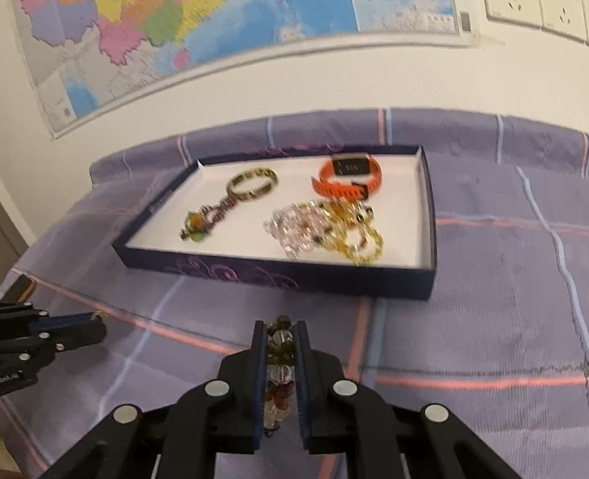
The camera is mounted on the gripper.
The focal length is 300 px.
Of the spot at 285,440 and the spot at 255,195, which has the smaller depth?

spot at 285,440

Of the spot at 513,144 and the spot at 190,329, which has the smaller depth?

spot at 190,329

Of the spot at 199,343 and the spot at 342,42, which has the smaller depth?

spot at 199,343

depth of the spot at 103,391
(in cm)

17.3

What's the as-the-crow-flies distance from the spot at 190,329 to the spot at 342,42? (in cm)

38.4

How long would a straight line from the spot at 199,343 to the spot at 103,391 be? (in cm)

9.2

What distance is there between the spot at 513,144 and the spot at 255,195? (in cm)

35.8

